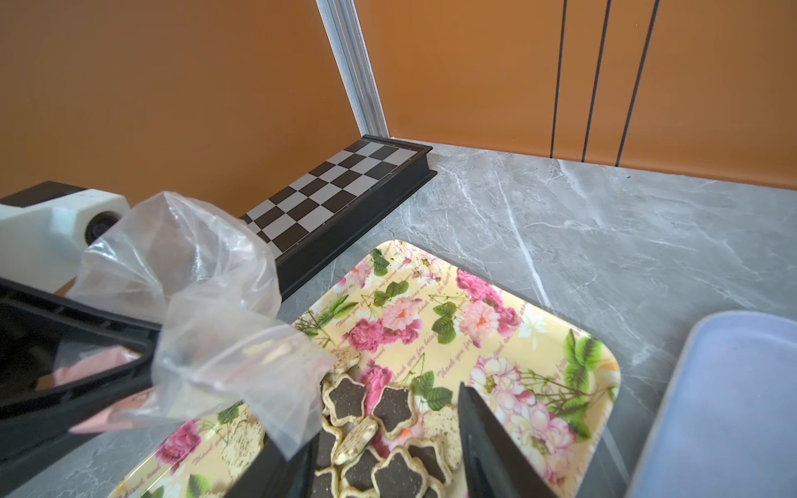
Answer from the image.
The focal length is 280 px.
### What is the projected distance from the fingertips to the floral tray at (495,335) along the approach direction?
Roughly 95 mm.

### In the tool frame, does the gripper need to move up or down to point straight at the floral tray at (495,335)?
It's down in the gripper's frame.

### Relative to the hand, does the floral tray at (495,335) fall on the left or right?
I'm going with right.

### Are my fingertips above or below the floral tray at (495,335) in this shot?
In the shot, the fingertips are below the floral tray at (495,335).

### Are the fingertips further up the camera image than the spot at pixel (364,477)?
Yes.

